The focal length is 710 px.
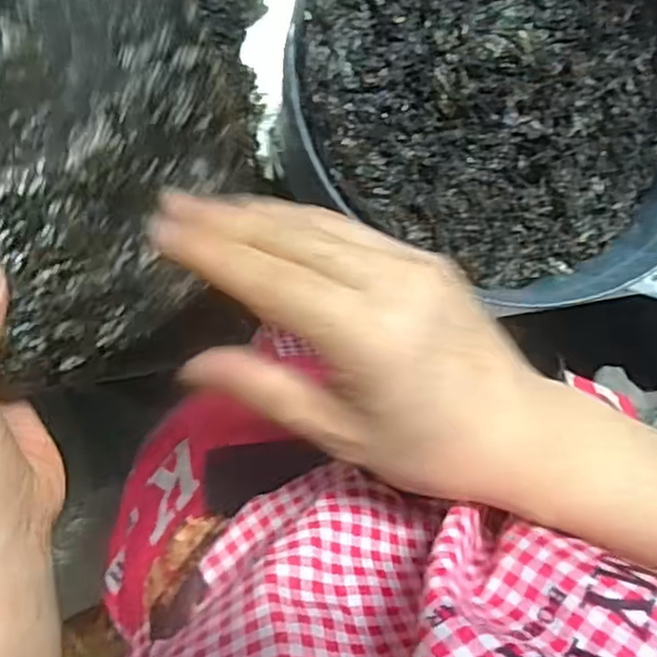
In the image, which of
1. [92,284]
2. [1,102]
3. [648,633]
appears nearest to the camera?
[648,633]

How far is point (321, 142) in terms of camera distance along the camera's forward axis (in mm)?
342

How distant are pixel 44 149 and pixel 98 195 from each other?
3.1cm

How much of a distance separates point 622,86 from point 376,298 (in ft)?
0.776

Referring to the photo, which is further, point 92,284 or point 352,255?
point 92,284

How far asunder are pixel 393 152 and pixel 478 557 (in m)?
0.193

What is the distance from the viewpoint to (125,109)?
338 millimetres

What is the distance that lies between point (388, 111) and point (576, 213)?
11.9 centimetres

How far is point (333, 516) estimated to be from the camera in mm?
290

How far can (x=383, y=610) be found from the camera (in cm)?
26.5

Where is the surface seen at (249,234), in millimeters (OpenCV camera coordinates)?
(-28, -33, 249)

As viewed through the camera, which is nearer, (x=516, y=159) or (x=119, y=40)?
(x=119, y=40)

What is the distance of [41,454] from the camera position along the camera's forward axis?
33.7cm

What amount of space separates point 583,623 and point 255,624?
0.105 meters

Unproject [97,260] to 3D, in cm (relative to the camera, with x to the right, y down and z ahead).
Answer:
(-10.8, -3.2, 33.8)

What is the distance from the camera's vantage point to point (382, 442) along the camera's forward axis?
243 mm

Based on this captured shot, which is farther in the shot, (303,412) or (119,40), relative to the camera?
(119,40)

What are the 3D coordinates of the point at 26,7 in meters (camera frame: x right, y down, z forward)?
(-0.129, -0.138, 0.300)

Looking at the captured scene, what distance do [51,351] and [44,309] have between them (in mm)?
19

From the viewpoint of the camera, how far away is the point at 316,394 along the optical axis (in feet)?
0.821

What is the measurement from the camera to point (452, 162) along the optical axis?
1.188 ft

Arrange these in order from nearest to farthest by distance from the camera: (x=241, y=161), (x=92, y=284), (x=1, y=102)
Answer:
(x=1, y=102)
(x=92, y=284)
(x=241, y=161)

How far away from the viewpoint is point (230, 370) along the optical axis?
255 millimetres
